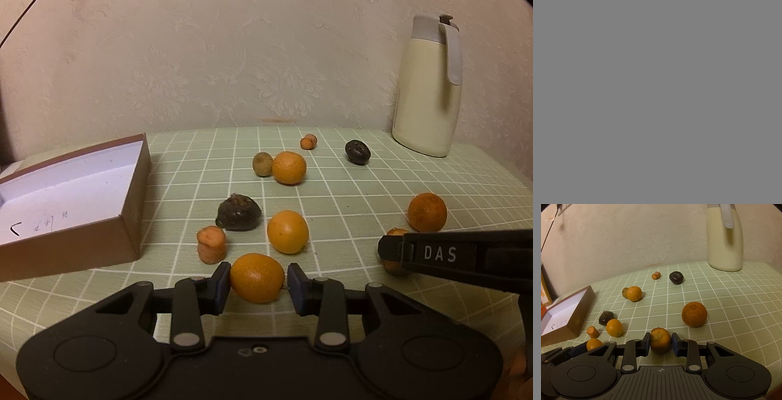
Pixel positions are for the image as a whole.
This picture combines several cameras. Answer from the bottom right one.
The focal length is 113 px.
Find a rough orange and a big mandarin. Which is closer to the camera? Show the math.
Rough orange: pixel (660, 342), depth ≈ 12.8 cm
Big mandarin: pixel (694, 313), depth ≈ 16.8 cm
Compare the depths: 12.8 < 16.8
Closer to the camera: rough orange
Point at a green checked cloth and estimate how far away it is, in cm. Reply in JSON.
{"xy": [729, 309], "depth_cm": 19.7}
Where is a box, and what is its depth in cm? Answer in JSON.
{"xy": [578, 312], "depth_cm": 25.0}
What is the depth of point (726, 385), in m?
0.038
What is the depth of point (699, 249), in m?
0.401
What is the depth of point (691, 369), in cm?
5.6
